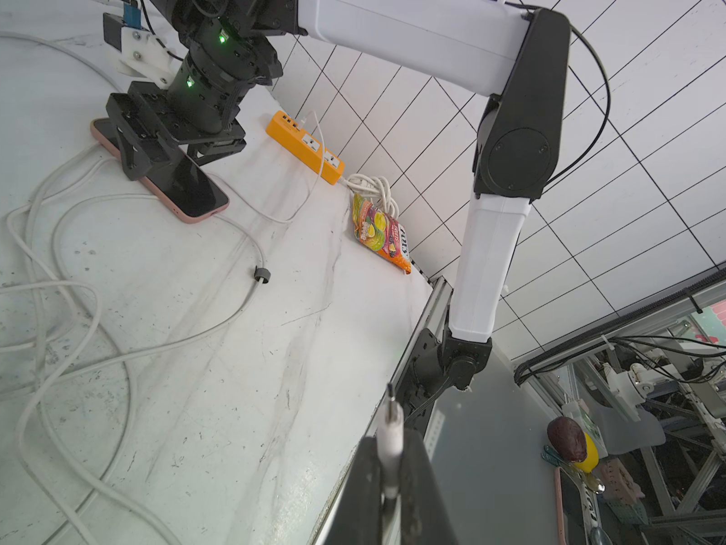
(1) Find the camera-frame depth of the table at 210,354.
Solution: 32.7 centimeters
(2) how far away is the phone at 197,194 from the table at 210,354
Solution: 19.6 centimeters
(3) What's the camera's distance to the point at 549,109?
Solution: 22.7 centimeters
